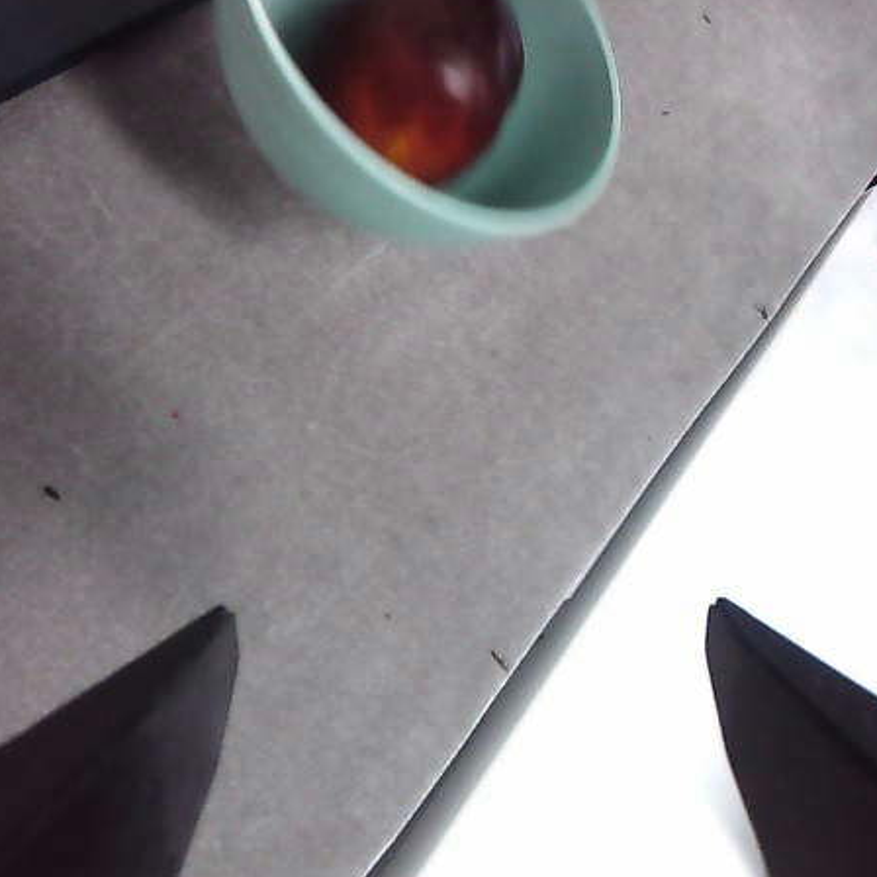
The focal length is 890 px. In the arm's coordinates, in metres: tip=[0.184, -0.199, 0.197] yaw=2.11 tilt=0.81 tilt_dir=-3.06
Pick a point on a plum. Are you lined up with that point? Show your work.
Plum: pixel (421, 65)
Where the gripper would land if lowered vertically: (239, 693)
Offset right in the image ≈ 0.021 m
Offset up in the image ≈ 0.172 m
Image right, in the arm's axes = (cos(yaw), sin(yaw)) = (cos(2.11), sin(2.11)) = (-0.513, 0.858)
Image up, in the arm's axes = (-sin(yaw), cos(yaw)) = (-0.858, -0.513)
Move = offset right × image right + offset up × image up = 0.021 × (-0.513, 0.858) + 0.172 × (-0.858, -0.513) = (-0.158, -0.070) m
Target = tip + move = (0.184, -0.199) + (-0.158, -0.070) = (0.026, -0.269) m
Length of the move = √((-0.158)² + (-0.070)²) = 0.173 m
Lined up (within 0.02 m)? 0.173 ≥ 0.02, so no
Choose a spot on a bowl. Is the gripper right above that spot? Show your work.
Bowl: pixel (568, 130)
Where the gripper would land if lowered vertically: (239, 693)
Offset right in the image ≈ 0.080 m
Offset up in the image ≈ 0.178 m
Image right, in the arm's axes = (cos(yaw), sin(yaw)) = (cos(2.11), sin(2.11)) = (-0.513, 0.858)
Image up, in the arm's axes = (-sin(yaw), cos(yaw)) = (-0.858, -0.513)
Move = offset right × image right + offset up × image up = 0.080 × (-0.513, 0.858) + 0.178 × (-0.858, -0.513) = (-0.194, -0.023) m
Target = tip + move = (0.184, -0.199) + (-0.194, -0.023) = (-0.010, -0.222) m
Length of the move = √((-0.194)² + (-0.023)²) = 0.195 m
Lined up (within 0.02 m)? 0.195 ≥ 0.02, so no
